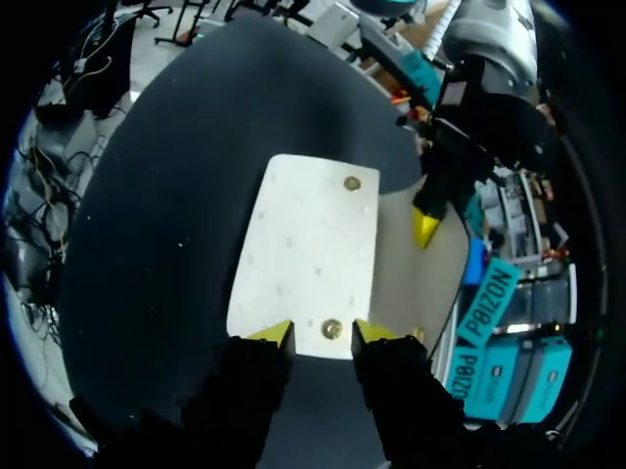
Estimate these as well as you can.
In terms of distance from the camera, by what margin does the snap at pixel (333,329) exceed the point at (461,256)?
Just about 3.4 centimetres.
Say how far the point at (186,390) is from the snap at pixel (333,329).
Roughly 18.7 centimetres.
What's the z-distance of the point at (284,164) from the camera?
It's 21.9 centimetres away.
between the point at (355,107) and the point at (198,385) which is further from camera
The point at (355,107) is the more distant one.
